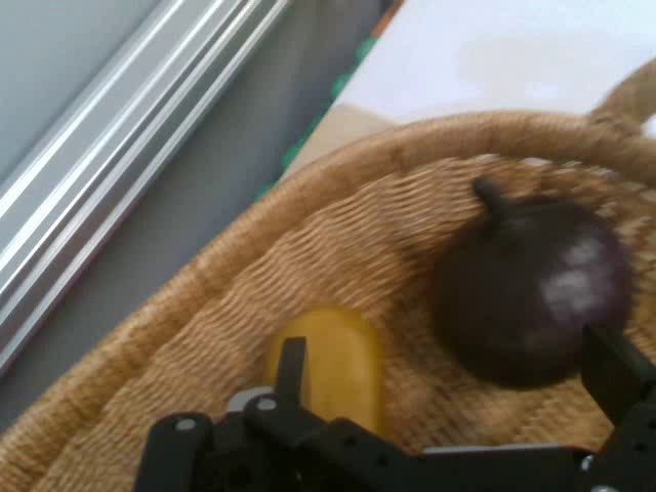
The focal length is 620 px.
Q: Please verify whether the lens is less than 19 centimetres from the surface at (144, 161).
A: Nope
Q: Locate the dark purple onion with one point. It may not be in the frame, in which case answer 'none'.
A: (532, 292)
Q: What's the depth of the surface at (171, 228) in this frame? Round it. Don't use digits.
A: Sixty centimetres
